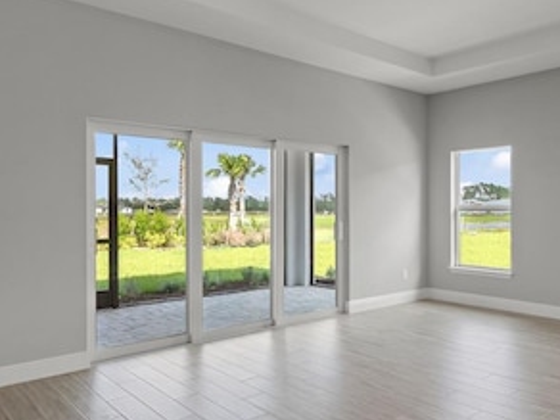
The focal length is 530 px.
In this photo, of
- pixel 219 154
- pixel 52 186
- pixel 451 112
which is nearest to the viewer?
pixel 52 186

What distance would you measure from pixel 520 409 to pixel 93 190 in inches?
144

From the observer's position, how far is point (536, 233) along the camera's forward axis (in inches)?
227

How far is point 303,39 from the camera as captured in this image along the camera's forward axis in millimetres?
5091

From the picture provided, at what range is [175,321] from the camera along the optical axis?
5.42 metres

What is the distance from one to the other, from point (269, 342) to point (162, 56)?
2.76 metres

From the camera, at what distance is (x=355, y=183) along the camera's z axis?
6416 mm

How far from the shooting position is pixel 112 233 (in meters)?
4.99

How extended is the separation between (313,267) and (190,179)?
2322 mm

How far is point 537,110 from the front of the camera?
5.74 metres

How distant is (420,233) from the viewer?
23.3 ft

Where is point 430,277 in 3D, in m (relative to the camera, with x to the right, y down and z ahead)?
(2.12, 0.94, 7.14)

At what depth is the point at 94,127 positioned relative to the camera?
4817 millimetres

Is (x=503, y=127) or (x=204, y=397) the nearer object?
(x=204, y=397)

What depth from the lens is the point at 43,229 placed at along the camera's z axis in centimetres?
451

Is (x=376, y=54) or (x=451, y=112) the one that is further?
(x=451, y=112)

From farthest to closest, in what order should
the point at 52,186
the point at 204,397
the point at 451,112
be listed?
the point at 451,112
the point at 52,186
the point at 204,397

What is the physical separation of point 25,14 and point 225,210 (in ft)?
7.28

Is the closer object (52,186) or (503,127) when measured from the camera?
(52,186)

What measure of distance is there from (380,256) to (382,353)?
2249 mm

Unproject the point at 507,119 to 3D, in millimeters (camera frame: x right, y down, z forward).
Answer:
(2787, -1114, 6088)

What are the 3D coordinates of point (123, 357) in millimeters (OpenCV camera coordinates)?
(-1246, 1246, 4875)

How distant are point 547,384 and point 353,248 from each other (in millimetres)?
3158
